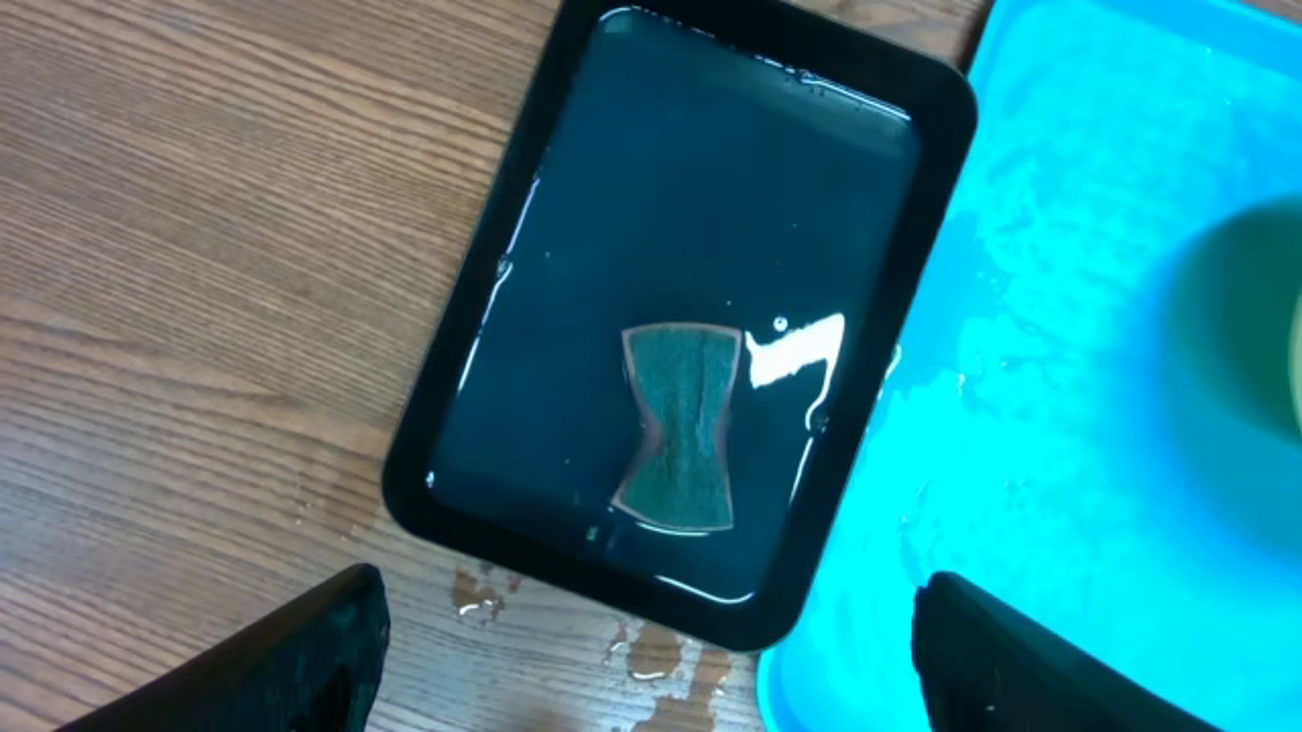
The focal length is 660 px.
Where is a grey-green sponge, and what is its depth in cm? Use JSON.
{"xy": [682, 425], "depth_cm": 29.4}
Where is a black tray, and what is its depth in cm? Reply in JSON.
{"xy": [468, 387], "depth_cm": 31.1}
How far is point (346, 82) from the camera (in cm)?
31.6
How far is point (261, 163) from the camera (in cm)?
31.3
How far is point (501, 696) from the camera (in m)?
0.312
